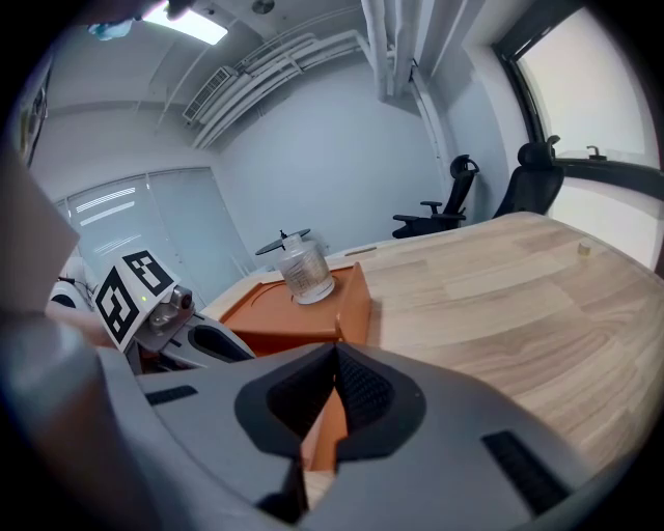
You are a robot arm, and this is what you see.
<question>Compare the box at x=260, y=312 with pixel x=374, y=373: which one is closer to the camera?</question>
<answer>pixel x=374, y=373</answer>
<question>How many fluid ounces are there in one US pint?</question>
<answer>There are 16 US fluid ounces in one US pint.</answer>
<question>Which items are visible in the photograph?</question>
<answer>The photograph shows a clear jar-like container, an orange box-like object, a wooden table, black office chairs, gripper jaws, black-and-white square markers, a window and overhead pipes.</answer>
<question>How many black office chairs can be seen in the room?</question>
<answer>Two black office chairs can be seen.</answer>
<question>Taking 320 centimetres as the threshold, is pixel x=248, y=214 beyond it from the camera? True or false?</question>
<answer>False</answer>
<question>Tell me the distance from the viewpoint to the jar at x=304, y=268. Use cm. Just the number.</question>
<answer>20.2</answer>
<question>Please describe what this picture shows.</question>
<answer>A wide-angle view from a gripper shows a transparent container resting on an orange box-like object on a wooden table, in a white-walled room with office chairs and overhead pipes.</answer>
